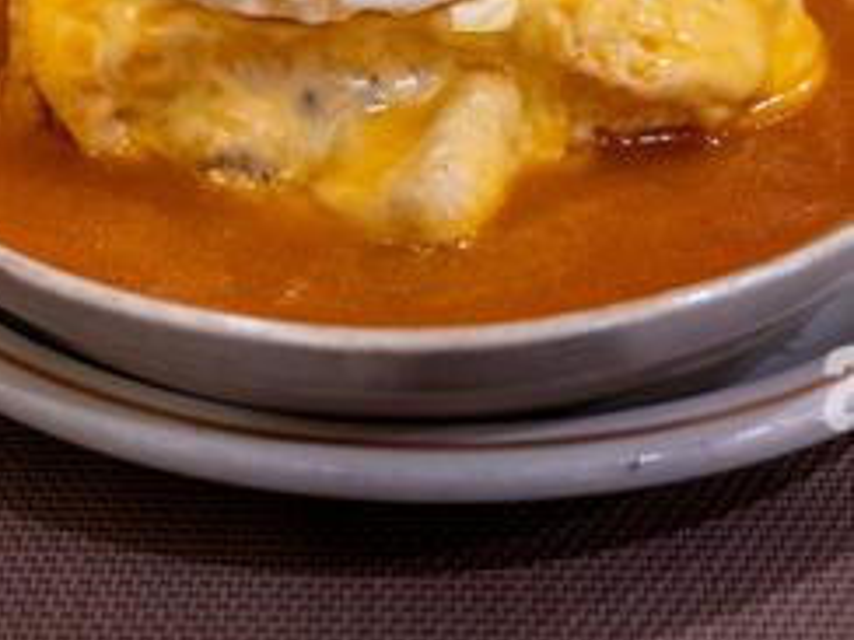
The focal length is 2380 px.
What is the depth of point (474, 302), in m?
0.41
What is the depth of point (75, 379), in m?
0.39
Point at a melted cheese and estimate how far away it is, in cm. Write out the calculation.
Pixel: (435, 75)
Edges: (8, 82), (813, 26)
Size in pixels = √((813 − 8)² + (82 − 26)²) = 807 px
Actual size ≈ 14.7 cm
Distance = focal length × actual size / size in pixels = 2380 × 14.7 / 807 = 43.4 cm
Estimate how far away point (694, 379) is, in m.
0.39
